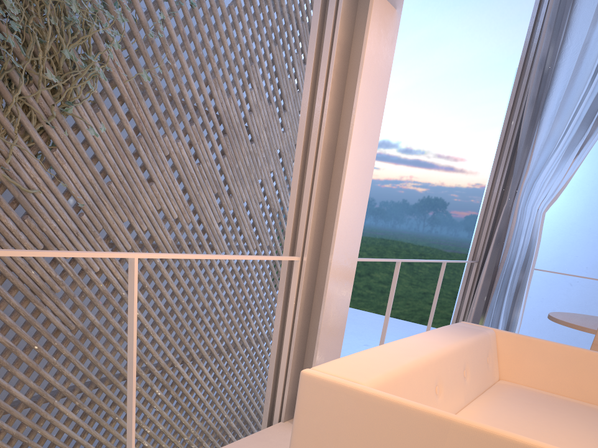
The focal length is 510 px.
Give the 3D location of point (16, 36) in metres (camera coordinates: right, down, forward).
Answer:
(-1.01, -0.62, 2.22)

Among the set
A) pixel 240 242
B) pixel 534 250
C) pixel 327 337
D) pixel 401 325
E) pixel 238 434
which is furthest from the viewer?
pixel 401 325

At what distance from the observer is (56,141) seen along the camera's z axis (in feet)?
8.32

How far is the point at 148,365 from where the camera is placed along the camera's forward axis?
312 cm

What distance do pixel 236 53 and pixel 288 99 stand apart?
0.71 meters

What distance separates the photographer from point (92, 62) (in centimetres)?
251

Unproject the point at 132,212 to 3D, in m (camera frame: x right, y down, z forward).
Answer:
(-0.89, -0.06, 2.97)

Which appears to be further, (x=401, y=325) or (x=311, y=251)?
(x=401, y=325)

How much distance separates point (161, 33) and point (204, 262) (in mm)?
1228

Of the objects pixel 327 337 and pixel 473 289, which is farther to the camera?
pixel 473 289

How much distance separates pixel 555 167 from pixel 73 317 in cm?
256

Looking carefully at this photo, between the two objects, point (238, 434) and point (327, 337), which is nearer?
point (327, 337)

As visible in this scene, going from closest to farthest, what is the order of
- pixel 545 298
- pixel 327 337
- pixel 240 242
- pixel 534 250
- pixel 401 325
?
pixel 327 337, pixel 534 250, pixel 240 242, pixel 545 298, pixel 401 325

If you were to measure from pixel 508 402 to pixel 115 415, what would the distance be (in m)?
2.37

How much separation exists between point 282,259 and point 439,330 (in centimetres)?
47

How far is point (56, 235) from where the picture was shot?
2.54 metres

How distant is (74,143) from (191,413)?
1888 mm

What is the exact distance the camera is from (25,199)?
94.0 inches

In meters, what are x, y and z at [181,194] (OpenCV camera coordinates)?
(-0.69, -0.16, 3.31)

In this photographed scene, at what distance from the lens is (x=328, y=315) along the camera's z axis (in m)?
1.45

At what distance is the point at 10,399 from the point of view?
2.33 meters

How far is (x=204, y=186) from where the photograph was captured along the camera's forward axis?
3502 millimetres

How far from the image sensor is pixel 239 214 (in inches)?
152
